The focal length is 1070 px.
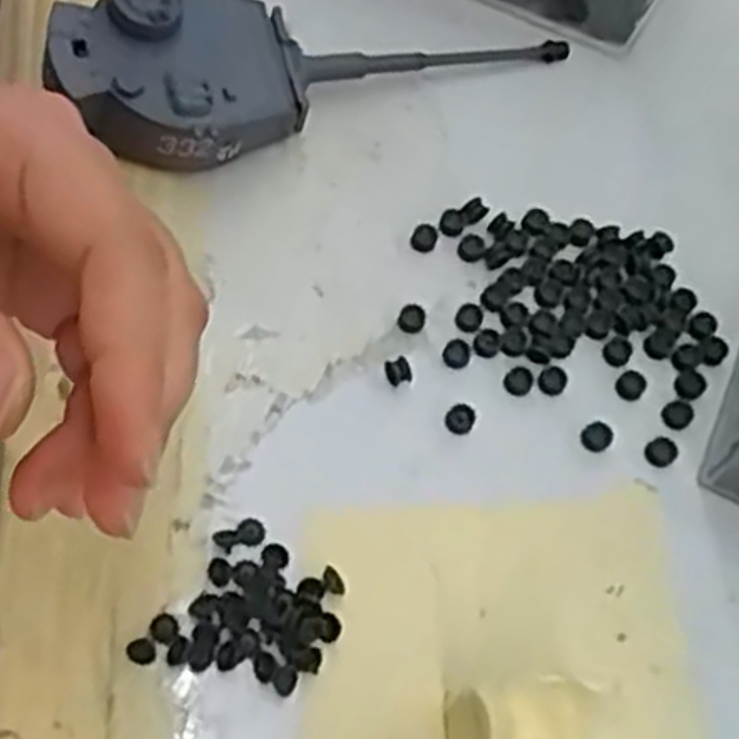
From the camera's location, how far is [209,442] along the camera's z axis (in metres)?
0.320

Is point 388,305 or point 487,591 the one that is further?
point 388,305

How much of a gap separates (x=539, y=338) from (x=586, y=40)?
0.131 m

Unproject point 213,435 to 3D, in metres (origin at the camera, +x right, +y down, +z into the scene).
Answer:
(-0.047, 0.020, 0.321)

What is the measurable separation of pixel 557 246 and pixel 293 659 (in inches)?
6.43

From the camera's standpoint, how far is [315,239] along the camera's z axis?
0.352 m

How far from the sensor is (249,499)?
0.314m

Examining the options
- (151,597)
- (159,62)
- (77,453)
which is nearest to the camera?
(77,453)

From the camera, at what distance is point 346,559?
311 mm

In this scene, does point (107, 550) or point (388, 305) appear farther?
point (388, 305)

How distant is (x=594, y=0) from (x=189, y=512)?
23.9cm

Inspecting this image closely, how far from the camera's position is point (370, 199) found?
0.365 metres

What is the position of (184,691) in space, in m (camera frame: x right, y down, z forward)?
(-0.050, 0.086, 0.289)

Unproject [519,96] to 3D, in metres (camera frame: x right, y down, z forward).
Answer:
(0.055, -0.101, 0.395)

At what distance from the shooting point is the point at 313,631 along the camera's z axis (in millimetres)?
298

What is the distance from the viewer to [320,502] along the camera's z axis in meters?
0.318

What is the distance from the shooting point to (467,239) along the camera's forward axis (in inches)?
14.19

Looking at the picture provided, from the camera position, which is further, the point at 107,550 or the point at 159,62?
the point at 159,62

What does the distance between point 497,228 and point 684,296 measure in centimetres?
6.4

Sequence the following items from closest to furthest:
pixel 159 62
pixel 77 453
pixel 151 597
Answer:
pixel 77 453
pixel 151 597
pixel 159 62

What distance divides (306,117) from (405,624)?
0.172 m

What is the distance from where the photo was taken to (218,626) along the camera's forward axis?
0.295 meters

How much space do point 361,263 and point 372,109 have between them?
0.211 ft
